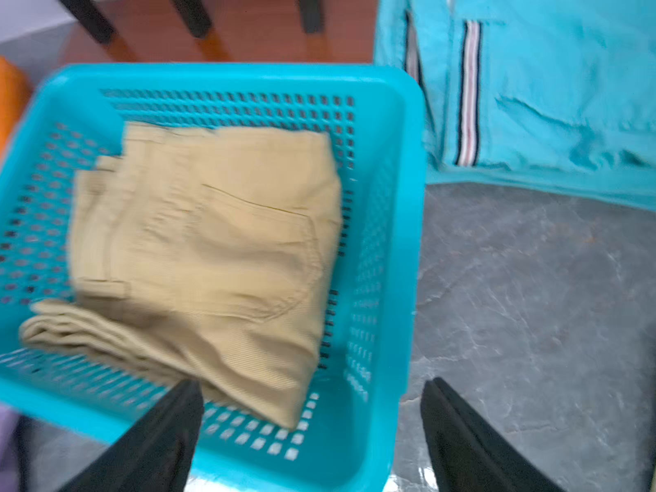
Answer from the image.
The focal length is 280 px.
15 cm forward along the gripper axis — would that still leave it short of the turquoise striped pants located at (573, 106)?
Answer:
yes
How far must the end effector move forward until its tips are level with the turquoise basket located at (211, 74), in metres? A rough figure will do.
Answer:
around 0.19 m
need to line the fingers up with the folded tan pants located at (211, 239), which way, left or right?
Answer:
left
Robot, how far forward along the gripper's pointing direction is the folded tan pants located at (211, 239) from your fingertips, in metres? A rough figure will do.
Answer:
around 0.16 m
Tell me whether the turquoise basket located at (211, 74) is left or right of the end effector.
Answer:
left
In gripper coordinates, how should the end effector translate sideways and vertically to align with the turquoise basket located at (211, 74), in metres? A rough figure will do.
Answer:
left by 0.08 m and up by 0.10 m
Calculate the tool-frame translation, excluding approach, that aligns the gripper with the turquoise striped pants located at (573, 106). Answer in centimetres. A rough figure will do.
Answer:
right by 24 cm and up by 8 cm
